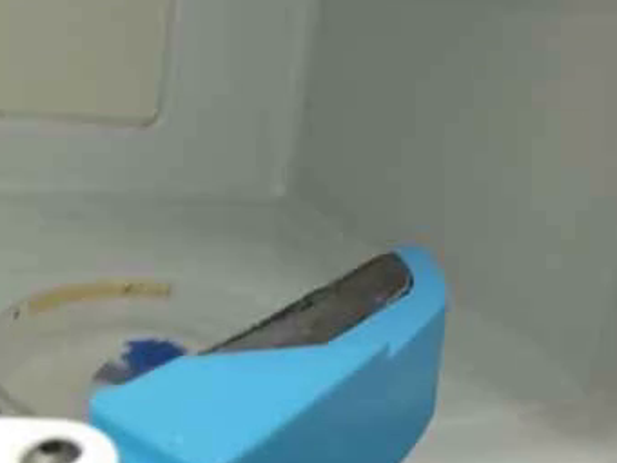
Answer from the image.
Say which is nearer to the lens: the spot at <231, 186> or the spot at <456, 433>. Tell me briefly.
=> The nearer one is the spot at <456, 433>.
Which of these two is further from the camera: the spot at <343, 8>, the spot at <449, 433>? Tell me briefly.
=> the spot at <343, 8>
From this vantage point, how far off is the spot at <585, 100>? Tell me briefly.
=> The spot at <585, 100> sits about 26.3 centimetres away.
I'd like the distance from the camera to the spot at <400, 42>. Tell me briefly.
=> The spot at <400, 42> sits about 35.5 centimetres away.
Estimate how far from the lens the spot at <494, 55> is. Tell me briefly.
=> It's 30.2 centimetres away.
Measure how far the spot at <449, 433> and the spot at <400, 42> are from each other. Tell me briefly.
=> approx 19.0 centimetres
